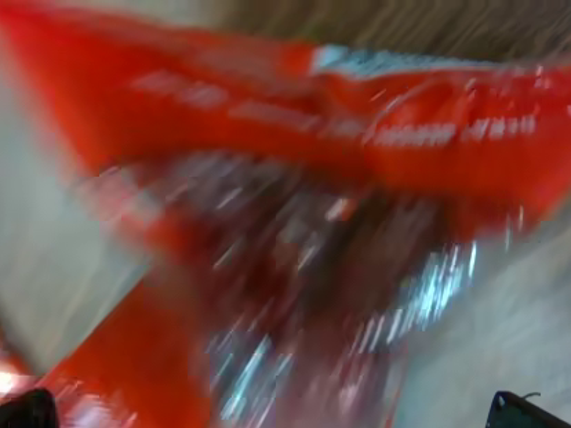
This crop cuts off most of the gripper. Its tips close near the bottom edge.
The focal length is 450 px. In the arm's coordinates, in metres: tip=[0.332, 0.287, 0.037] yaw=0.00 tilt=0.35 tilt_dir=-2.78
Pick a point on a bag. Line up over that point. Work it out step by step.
Bag: pixel (290, 249)
Where the gripper would land: (315, 304)
Error right in the picture ~ -0.007 m
Error up in the picture ~ 0.017 m
Picture right, in the arm's axes = (cos(yaw), sin(yaw)) = (cos(0.00), sin(0.00)) = (1.000, 0.000)
Picture up, in the arm's axes = (-sin(yaw), cos(yaw)) = (0.000, 1.000)
Move = error right * picture right + error up * picture up = -0.007 * (1.000, 0.000) + 0.017 * (0.000, 1.000) = (-0.007, 0.017) m
New position = tip + move = (0.332, 0.287) + (-0.007, 0.017) = (0.325, 0.304) m
Length of the move = sqrt((-0.007)**2 + 0.017**2) = 0.018 m
Lined up before moving (within 0.02 m)? 0.018 < 0.02, so yes
